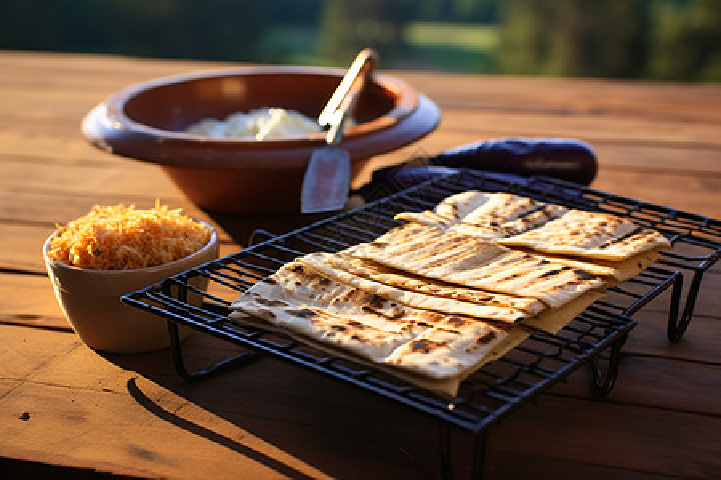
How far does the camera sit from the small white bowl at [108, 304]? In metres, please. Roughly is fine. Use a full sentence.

Looking through the camera, the small white bowl at [108, 304] is about 0.84 m away.

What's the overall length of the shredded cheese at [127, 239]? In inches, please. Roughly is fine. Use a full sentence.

The object referred to as the shredded cheese at [127, 239] is roughly 4 in long.

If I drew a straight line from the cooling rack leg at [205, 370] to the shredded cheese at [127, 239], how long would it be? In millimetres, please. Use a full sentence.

The estimated distance from the shredded cheese at [127, 239] to the cooling rack leg at [205, 370] is 104 mm.

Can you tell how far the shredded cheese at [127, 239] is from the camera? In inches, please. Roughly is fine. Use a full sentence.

The shredded cheese at [127, 239] is at a depth of 33 in.

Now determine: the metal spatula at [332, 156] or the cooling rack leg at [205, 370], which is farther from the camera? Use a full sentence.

In terms of distance to the camera, between the metal spatula at [332, 156] and the cooling rack leg at [205, 370] the larger belongs to the metal spatula.

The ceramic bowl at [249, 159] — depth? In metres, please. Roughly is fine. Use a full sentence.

From where the picture was taken, the ceramic bowl at [249, 159] is about 0.98 m away.

